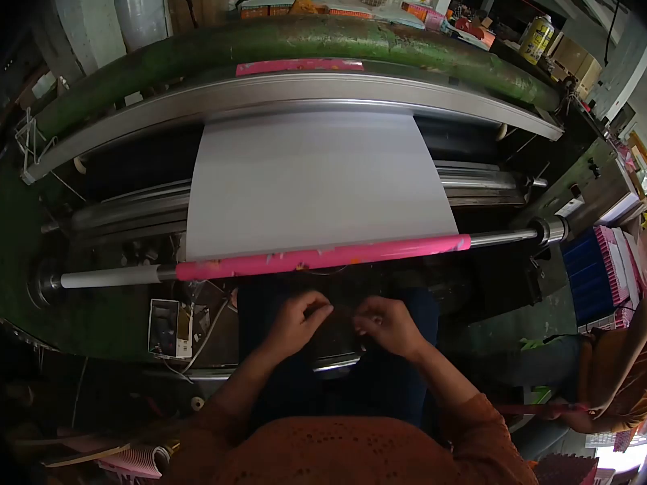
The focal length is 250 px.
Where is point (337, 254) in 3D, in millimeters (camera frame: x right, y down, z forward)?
(19, 17, 346)

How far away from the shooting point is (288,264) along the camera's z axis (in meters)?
0.336

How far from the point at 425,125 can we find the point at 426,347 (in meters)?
0.479

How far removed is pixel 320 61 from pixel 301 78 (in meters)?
0.340

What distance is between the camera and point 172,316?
760mm

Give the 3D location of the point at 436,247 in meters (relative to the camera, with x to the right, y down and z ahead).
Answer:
(0.178, 0.007, 0.365)

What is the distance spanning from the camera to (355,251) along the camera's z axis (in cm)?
34.9

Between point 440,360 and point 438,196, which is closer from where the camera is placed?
point 440,360

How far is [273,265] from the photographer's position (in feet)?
1.101

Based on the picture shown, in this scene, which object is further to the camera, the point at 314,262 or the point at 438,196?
the point at 438,196

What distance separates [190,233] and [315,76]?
0.476 metres

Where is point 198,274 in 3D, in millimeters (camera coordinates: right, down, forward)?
(-178, 45, 321)

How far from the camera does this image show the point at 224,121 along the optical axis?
0.457m

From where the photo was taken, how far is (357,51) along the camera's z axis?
275mm

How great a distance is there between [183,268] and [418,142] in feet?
1.646

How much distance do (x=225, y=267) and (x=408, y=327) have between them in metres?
0.275

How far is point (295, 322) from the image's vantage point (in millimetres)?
346

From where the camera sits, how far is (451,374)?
0.958ft

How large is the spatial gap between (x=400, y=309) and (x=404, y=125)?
395 mm

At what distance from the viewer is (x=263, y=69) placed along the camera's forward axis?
723 millimetres
